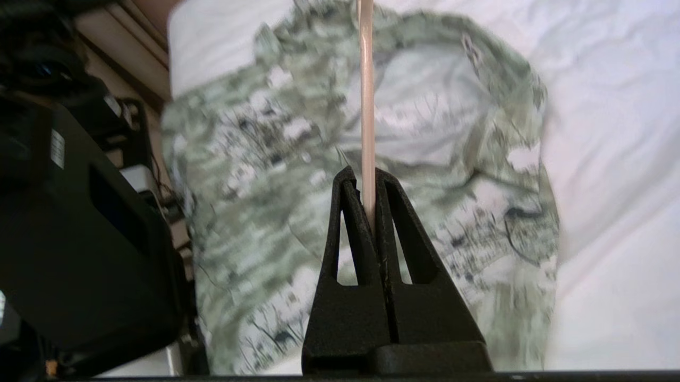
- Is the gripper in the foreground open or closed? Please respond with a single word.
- Closed
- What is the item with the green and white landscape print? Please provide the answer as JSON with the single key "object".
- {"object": "garment"}
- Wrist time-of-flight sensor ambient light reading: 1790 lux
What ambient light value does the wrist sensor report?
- It reports 1790 lux.
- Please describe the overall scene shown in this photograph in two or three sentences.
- A black gripper with tapered fingers points into the view, with a thin, pale, pinkish-beige rod between its fingertips. Beneath it, a garment with a green and white landscape print lies on a white fabric surface. Dark equipment occupies the left side of the view.
- If I'm looking through this camera, how far away is the shirt at (425, 175), in cm?
- Roughly 38.1 centimetres from the viewpoint.
- How much larger is the depth of the spot at (200, 183) than that of the spot at (474, 27), in cm?
- That's about 10.3 centimetres.
